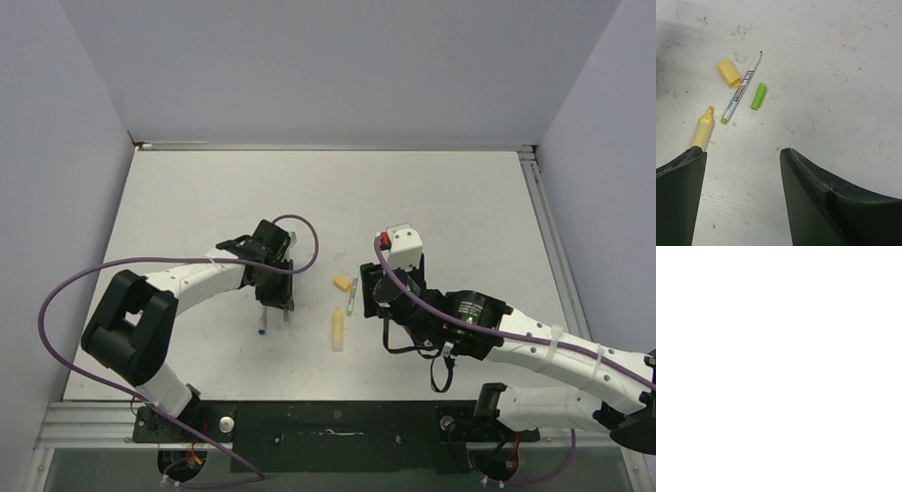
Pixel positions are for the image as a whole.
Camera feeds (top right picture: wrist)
- What's the distance from my viewpoint to pixel (x=814, y=95)?
- 36.5 centimetres
- What distance is there between the thin grey-green pen near (x=741, y=89) and the yellow marker near (x=701, y=130)?
- 8.9 centimetres
- The yellow cap near (x=728, y=71) — depth?
- 33.8 centimetres
- What's the depth of pixel (x=853, y=88) in this frame?
- 37.3 centimetres
